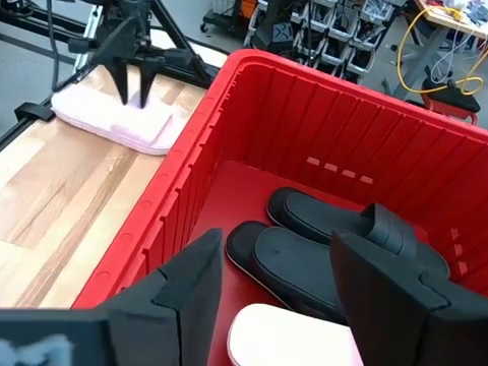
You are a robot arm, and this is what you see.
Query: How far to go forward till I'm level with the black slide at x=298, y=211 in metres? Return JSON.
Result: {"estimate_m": 0.331}
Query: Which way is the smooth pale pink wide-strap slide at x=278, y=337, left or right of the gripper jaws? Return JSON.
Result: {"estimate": "right"}
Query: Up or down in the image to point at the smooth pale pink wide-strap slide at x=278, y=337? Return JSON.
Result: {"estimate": "down"}
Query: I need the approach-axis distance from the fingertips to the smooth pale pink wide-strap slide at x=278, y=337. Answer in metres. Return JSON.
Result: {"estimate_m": 0.177}
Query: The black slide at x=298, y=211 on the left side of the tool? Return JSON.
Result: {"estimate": false}
